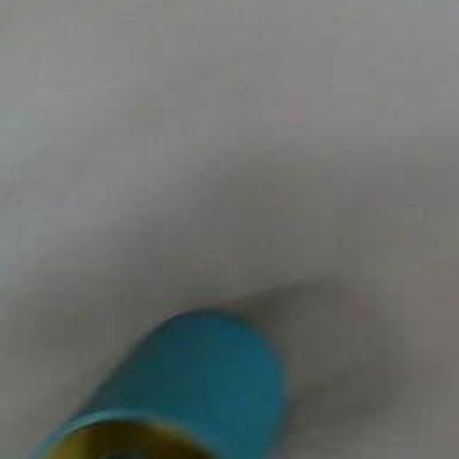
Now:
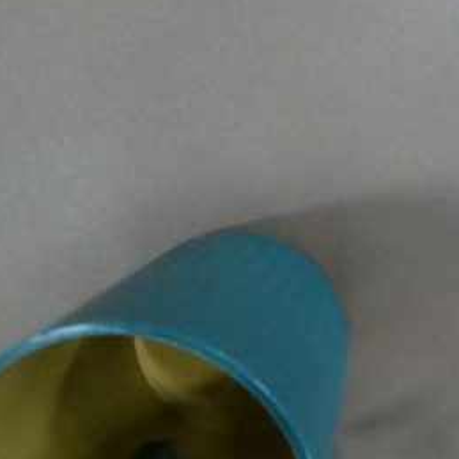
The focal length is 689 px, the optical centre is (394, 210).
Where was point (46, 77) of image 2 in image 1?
[60, 218]
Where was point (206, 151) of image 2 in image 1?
[175, 261]
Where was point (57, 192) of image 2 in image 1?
[74, 294]
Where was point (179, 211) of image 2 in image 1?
[160, 303]
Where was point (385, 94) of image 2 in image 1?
[295, 217]
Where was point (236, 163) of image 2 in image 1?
[197, 269]
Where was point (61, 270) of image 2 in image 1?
[81, 346]
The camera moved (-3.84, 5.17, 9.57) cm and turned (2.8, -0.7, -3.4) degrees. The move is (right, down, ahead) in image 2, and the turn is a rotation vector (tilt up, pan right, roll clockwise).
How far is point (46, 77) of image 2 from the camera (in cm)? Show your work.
Match in image 1: (60, 218)
Lens distortion: small
With the camera's turn undone = (60, 218) rotated by (-2.8, 0.7, 3.4) degrees = (69, 232)
Shift in y = 232 - 77 = 155 px
Pixels from centre = 232 - 210 = 22 px
Depth = (focal length × move down - pixels from centre × move ahead) / shift = (689 × 5.17 - 22 × 9.57) / 155 = (3562.13 - 210.54) / 155 = 3351.59 / 155 = 21.6 cm
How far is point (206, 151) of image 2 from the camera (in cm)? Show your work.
Match in image 1: (175, 261)
Lens distortion: small
With the camera's turn undone = (175, 261) rotated by (-2.8, 0.7, 3.4) degrees = (180, 282)
Shift in y = 282 - 151 = 131 px
Pixels from centre = 282 - 210 = 72 px
Depth = (focal length × move down - pixels from centre × move ahead) / shift = (689 × 5.17 - 72 × 9.57) / 131 = (3562.13 - 689.04) / 131 = 2873.09 / 131 = 21.9 cm
